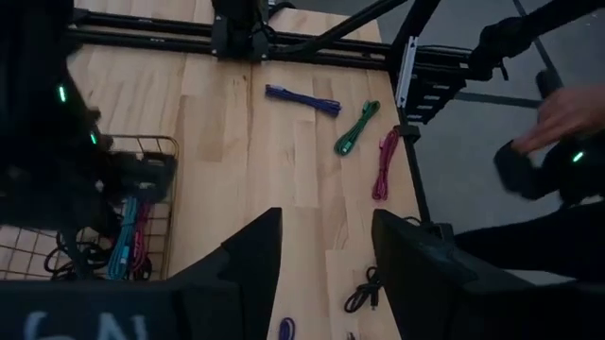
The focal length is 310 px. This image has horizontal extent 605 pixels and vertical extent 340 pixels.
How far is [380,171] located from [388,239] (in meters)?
0.554

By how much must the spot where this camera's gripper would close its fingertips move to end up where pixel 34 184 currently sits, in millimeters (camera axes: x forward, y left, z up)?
(129, 223, 10)

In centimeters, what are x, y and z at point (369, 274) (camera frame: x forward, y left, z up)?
(53.9, -11.4, -17.9)

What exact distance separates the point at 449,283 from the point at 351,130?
608 mm

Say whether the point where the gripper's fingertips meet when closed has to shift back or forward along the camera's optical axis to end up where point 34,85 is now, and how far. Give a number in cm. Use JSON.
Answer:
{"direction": "forward", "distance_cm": 9.6}

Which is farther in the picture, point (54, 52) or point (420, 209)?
point (420, 209)

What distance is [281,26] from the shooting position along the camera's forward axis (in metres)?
0.767

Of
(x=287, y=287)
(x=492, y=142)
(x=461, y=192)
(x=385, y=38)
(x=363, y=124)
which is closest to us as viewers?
(x=287, y=287)

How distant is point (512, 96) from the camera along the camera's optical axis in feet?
7.146

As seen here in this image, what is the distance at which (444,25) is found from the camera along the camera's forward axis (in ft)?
7.676

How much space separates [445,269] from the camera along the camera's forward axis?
6.5cm

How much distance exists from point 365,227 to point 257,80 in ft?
1.286

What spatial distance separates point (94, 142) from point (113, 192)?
7.0cm

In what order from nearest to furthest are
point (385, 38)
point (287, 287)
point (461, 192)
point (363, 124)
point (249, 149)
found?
1. point (287, 287)
2. point (249, 149)
3. point (363, 124)
4. point (385, 38)
5. point (461, 192)

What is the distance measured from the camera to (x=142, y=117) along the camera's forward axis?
0.589m

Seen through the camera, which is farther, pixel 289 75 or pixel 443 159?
pixel 443 159

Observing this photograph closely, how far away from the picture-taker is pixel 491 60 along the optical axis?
30.10 inches

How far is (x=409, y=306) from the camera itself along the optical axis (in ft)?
0.260

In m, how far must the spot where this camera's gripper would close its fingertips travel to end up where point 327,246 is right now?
0.453

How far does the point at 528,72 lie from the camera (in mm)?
2344

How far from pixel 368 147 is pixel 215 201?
0.333 meters

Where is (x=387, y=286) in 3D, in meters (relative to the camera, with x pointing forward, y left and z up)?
(0.094, -0.025, -0.035)

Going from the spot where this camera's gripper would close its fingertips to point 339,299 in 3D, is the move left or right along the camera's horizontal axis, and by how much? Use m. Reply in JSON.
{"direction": "right", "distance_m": 0.049}

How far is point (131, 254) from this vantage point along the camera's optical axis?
1.451ft

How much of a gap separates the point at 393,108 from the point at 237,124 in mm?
363

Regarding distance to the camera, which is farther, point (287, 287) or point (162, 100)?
point (162, 100)

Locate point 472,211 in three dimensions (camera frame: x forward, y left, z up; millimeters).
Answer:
(1673, -923, -210)
